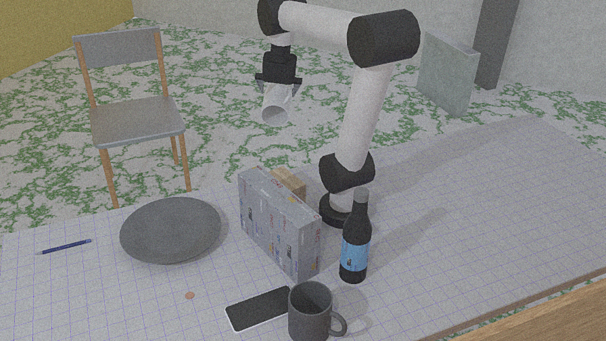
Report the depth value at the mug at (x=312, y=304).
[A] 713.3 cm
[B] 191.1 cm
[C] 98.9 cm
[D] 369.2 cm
[C]
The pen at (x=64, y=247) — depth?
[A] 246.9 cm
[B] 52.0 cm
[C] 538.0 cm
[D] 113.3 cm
[D]
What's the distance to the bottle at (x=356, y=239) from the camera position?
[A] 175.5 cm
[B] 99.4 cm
[B]
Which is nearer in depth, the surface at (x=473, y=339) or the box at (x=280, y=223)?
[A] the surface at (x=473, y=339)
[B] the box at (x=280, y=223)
[A]
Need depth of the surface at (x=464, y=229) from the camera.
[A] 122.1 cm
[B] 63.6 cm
[A]
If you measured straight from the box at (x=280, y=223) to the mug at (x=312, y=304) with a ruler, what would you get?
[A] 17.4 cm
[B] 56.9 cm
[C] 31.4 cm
[A]
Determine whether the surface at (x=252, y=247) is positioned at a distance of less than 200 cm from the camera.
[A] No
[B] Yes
[B]
